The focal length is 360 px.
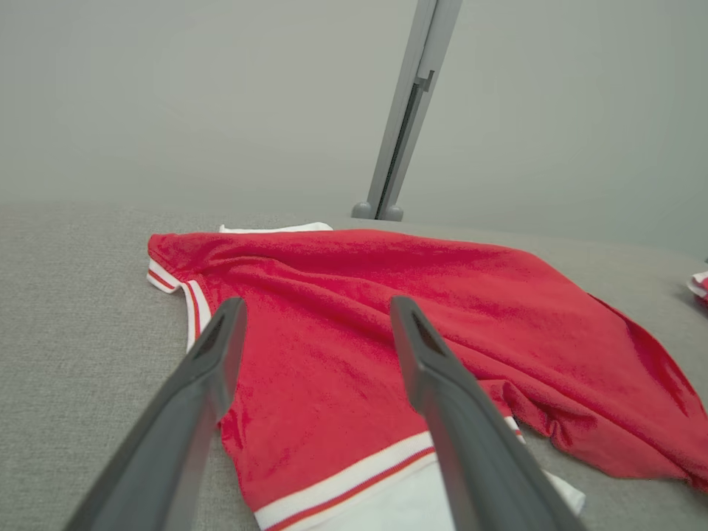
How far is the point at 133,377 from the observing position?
0.207 meters

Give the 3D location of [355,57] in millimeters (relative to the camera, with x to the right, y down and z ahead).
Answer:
(3, -352, 620)

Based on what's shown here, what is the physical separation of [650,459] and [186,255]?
344 millimetres

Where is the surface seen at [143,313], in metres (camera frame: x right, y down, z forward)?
(-0.154, 0.035, 0.250)

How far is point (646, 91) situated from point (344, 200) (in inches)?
24.77

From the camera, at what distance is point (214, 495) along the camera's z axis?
0.167m

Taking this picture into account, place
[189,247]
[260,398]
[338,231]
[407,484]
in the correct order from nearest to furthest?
[407,484], [260,398], [189,247], [338,231]

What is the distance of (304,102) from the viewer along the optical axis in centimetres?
64.7

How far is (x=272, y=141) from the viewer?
2.214 ft

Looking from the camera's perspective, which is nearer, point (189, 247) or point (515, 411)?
point (515, 411)

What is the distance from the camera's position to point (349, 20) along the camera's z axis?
1.921 ft

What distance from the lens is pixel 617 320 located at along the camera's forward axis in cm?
30.6

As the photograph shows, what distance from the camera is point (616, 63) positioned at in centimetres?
69.4

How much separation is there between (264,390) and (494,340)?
174 millimetres

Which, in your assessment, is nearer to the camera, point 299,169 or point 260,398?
point 260,398

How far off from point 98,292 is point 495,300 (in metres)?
0.319

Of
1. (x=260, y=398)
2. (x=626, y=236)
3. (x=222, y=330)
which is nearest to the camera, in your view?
(x=222, y=330)

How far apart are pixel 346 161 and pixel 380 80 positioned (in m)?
0.156

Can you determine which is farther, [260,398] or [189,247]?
[189,247]

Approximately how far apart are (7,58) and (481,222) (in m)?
0.941

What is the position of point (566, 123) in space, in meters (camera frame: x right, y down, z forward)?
(0.422, -0.283, 0.750)

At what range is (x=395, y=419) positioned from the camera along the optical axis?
0.213m

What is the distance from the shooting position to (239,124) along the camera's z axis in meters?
0.647
